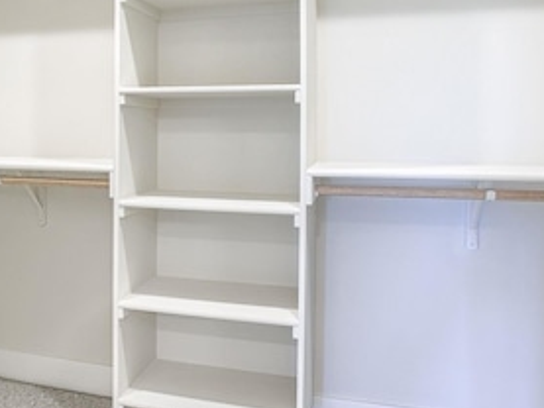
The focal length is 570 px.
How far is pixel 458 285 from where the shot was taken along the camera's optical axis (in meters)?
2.51

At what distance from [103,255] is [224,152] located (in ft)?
2.58

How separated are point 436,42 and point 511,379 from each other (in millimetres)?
1338

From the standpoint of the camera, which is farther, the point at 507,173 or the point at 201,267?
the point at 201,267

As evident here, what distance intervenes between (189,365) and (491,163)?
1503 millimetres

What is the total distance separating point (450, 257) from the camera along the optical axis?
250 centimetres

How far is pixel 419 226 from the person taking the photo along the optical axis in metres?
2.49

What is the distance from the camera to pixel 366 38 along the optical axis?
241cm

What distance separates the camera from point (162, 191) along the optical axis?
251 centimetres

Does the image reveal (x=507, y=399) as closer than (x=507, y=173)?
No

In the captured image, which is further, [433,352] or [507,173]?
[433,352]

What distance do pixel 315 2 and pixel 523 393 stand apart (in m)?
1.72

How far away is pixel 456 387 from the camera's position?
2.56m

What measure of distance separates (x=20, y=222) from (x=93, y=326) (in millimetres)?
627

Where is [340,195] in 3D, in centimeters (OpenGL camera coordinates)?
(24, 4, -227)

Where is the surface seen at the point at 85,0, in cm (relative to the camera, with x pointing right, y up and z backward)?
(-89, 97, -253)

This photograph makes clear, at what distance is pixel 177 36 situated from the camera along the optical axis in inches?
97.5

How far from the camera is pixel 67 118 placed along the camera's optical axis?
263 cm

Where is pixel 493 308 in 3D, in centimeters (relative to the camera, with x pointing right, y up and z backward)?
(83, -39, -251)

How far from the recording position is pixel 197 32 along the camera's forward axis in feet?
8.08

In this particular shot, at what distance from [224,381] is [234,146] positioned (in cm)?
98
